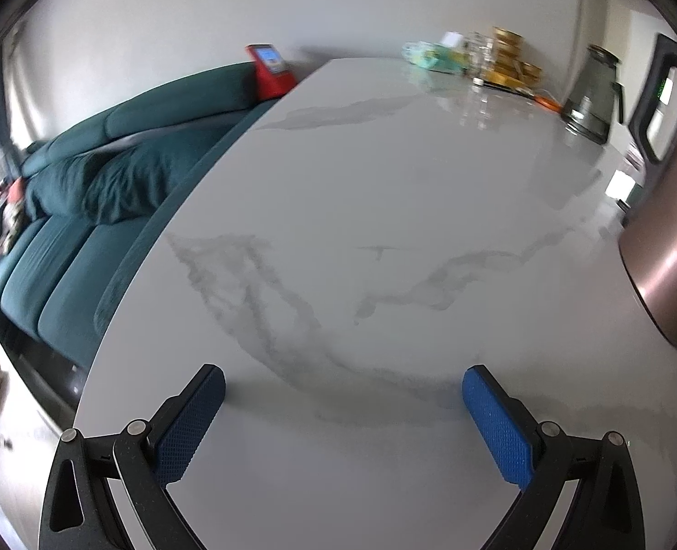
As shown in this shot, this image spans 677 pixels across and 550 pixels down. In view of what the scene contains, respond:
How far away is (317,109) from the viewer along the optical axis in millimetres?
313

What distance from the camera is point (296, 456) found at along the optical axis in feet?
0.30

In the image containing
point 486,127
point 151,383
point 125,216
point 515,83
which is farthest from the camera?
point 125,216

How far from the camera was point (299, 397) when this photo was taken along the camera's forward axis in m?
0.11

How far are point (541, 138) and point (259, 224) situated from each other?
427 mm

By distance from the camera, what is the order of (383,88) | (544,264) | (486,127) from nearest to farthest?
(544,264) → (486,127) → (383,88)

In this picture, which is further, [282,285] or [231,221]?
[231,221]

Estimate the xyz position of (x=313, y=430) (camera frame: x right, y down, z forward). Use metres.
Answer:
(-0.010, 0.062, 0.099)

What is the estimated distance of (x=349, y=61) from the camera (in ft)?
1.92

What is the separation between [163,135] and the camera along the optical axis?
0.77m

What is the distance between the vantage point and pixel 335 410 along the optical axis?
0.342 ft

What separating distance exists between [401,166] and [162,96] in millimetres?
994

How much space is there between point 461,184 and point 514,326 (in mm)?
128

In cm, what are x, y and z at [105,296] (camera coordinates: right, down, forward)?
(-32.3, 2.6, 28.9)

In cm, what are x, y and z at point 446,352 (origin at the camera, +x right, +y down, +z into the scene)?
(5.0, 3.5, 11.9)

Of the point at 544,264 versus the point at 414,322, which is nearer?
the point at 414,322

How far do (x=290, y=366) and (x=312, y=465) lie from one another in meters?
0.04

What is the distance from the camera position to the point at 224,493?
0.263 ft

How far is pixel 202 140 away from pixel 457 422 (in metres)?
0.90

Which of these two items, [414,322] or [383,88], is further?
[383,88]

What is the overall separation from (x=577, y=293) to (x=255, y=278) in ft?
0.67

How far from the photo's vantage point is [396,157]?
0.748 feet

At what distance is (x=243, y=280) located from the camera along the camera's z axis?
145 millimetres
